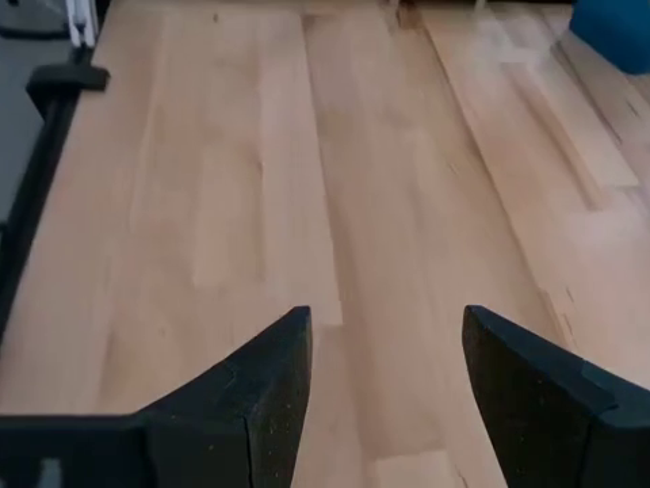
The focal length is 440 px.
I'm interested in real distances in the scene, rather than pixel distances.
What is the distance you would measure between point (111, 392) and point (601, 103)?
0.485 m

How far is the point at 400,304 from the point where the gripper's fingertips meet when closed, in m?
0.177

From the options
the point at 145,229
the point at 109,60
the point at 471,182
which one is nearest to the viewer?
the point at 145,229

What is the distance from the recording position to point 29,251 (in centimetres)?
29.0

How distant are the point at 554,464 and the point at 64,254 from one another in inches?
11.91

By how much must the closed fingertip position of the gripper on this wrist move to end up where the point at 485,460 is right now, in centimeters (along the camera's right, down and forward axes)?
(7.0, 9.7, 12.2)

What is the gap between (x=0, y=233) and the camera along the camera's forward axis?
0.296m

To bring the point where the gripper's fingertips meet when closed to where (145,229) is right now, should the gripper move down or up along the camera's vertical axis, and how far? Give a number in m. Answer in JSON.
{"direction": "up", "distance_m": 0.029}

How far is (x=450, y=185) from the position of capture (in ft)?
1.131

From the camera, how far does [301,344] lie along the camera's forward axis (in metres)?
0.086

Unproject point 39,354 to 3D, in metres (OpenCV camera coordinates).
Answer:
(-0.158, 0.061, 0.252)

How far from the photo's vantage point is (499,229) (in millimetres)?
322

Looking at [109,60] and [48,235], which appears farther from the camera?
[109,60]

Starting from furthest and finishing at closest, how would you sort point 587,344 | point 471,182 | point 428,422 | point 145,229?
1. point 471,182
2. point 145,229
3. point 587,344
4. point 428,422

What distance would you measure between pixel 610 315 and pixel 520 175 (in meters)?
0.131

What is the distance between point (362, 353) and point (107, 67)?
1.126 feet

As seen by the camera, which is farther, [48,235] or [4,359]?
[48,235]

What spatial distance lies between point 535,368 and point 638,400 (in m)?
0.015

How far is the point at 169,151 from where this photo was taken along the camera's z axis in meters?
0.348

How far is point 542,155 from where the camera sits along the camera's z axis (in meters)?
0.373

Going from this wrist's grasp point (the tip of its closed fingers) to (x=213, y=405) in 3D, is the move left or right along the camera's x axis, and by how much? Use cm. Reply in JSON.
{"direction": "left", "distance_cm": 3.2}

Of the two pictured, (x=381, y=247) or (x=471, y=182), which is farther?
(x=471, y=182)

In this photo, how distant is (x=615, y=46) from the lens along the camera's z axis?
46.0 cm

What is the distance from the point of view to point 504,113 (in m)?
0.403

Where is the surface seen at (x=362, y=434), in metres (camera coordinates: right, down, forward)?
(0.020, 0.103, 0.235)

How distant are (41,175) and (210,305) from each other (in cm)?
16.8

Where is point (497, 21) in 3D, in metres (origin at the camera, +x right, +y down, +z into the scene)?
(0.203, -0.261, 0.501)
